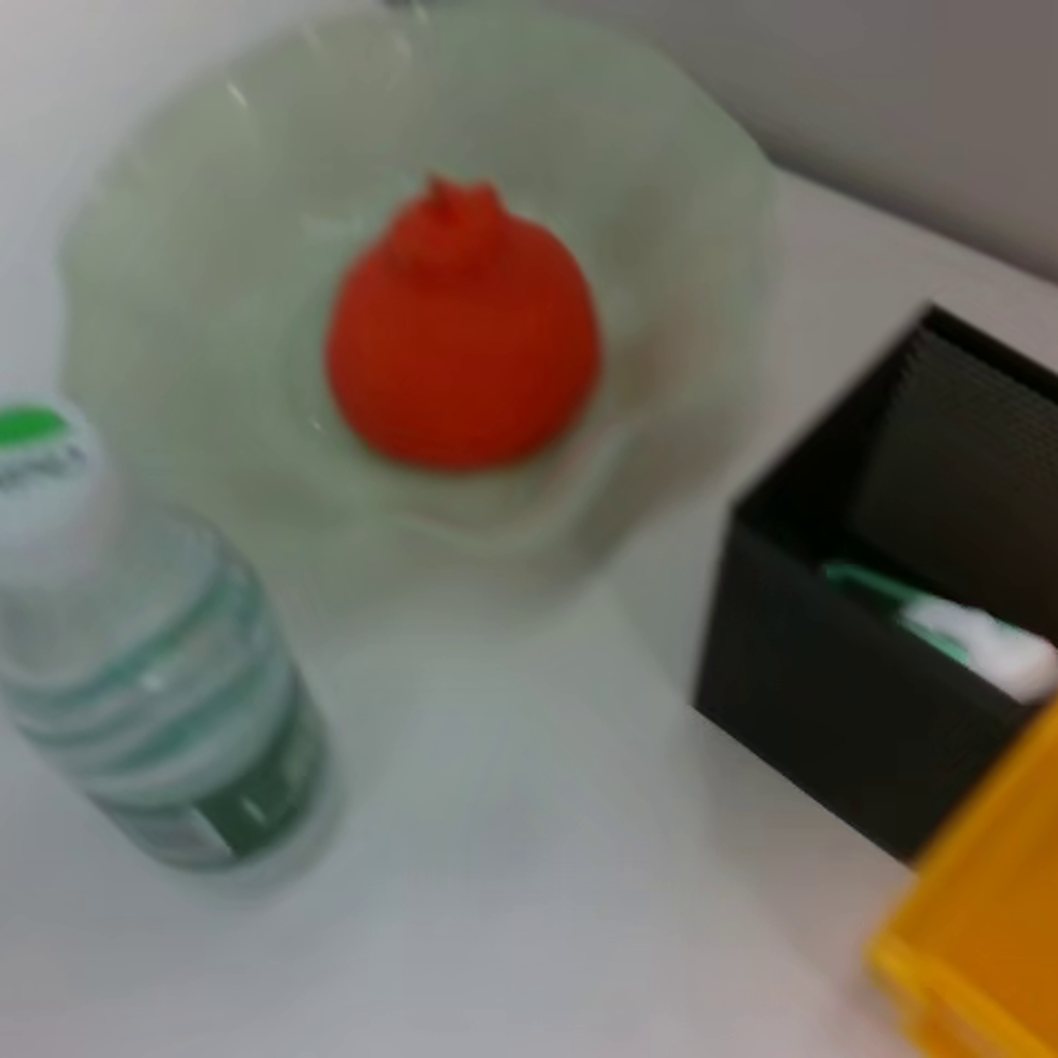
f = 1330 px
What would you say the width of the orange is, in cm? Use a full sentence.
To grasp the orange, the gripper must open about 7.9 cm.
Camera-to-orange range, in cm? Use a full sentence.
Measured from the camera, the orange is 36.9 cm away.
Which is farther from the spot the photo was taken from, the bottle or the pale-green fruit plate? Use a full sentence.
From the camera's viewpoint, the farther of the bottle and the pale-green fruit plate is the pale-green fruit plate.
